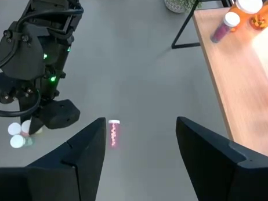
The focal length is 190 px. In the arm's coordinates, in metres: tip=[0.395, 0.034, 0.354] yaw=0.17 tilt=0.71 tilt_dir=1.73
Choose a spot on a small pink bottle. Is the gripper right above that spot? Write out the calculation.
Small pink bottle: pixel (114, 133)
Where the gripper would land: (130, 156)
Offset right in the picture ≈ -0.038 m
Offset up in the picture ≈ 0.051 m
Picture right, in the arm's axes = (cos(yaw), sin(yaw)) = (cos(0.17), sin(0.17)) = (0.986, 0.169)
Picture up, in the arm's axes = (-sin(yaw), cos(yaw)) = (-0.169, 0.986)
Move = offset right × picture right + offset up × picture up = -0.038 × (0.986, 0.169) + 0.051 × (-0.169, 0.986) = (-0.046, 0.044) m
New position = tip + move = (0.395, 0.034) + (-0.046, 0.044) = (0.349, 0.078) m
Distance to move = √((-0.046)² + 0.044²) = 0.064 m
Lined up (within 0.02 m)? 0.064 ≥ 0.02, so no
